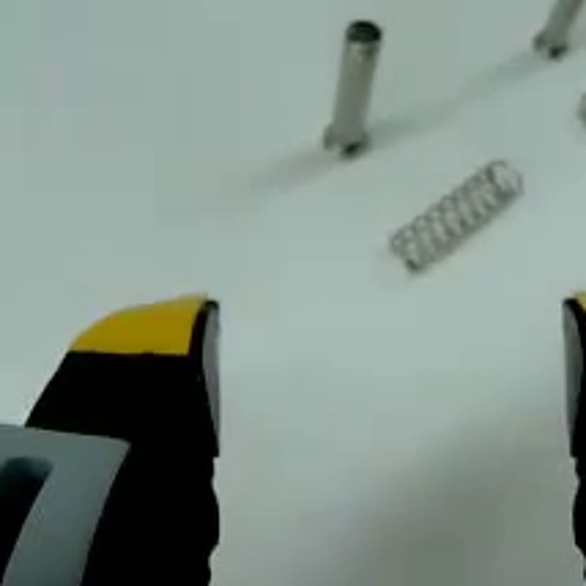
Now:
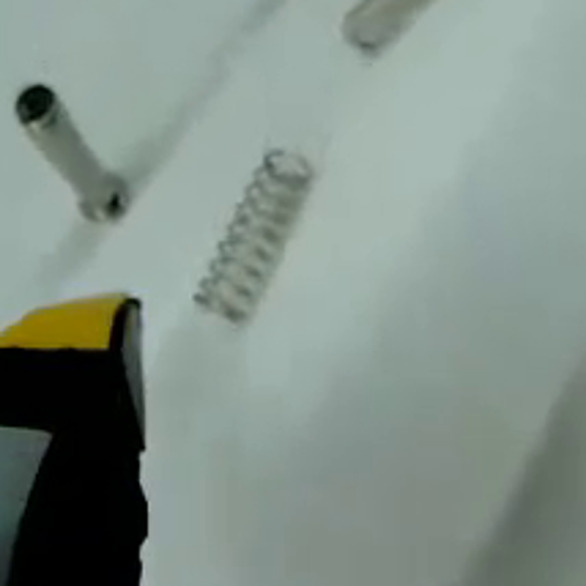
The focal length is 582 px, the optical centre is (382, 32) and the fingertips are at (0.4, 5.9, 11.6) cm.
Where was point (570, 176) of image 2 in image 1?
out of view
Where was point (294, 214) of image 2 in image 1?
[487, 217]
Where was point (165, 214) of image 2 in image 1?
[388, 172]
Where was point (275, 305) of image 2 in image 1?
[444, 274]
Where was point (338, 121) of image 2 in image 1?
[550, 170]
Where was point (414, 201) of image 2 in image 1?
[582, 246]
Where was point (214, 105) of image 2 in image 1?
[462, 115]
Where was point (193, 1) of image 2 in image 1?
[470, 35]
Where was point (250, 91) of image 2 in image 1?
[493, 117]
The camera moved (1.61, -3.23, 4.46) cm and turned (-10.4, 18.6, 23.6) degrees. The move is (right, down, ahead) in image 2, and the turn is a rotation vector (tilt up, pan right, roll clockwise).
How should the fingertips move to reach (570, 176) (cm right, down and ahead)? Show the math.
Same point in image 1: out of view, so can't triangulate
Depth ≈ 18.3 cm
Right of the camera ≈ 6.3 cm
Down from the camera ≈ 4.8 cm
Offset = (right, down, depth) - fingertips = (6.3, 4.8, 18.3) - (0.4, 5.9, 11.6) = (5.9, -1.1, 6.7) cm
Between the fingers? no
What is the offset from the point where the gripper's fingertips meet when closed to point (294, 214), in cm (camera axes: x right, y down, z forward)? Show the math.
Same point in image 1: (487, 217)
Lens distortion: small
With the camera's turn undone = (487, 217) rotated by (10.4, -18.6, -23.6) degrees = (342, 89)
Disparity in y = 89 - 214 = -125 px
Pixels from centre = 89 - 32 = 57 px
Depth = (focal length × move down - pixels from centre × move ahead) / disparity = (582 × (-3.23) - 57 × 4.46) / (-125) = (-1879.86 - 254.22) / (-125) = -2134.08 / (-125) = 17.1 cm
Right of the camera ≈ -2.7 cm
Down from the camera ≈ 5.6 cm
Offset = (right, down, depth) - fingertips = (-2.7, 5.6, 17.1) - (0.4, 5.9, 11.6) = (-3.1, -0.3, 5.5) cm
Between the fingers? no
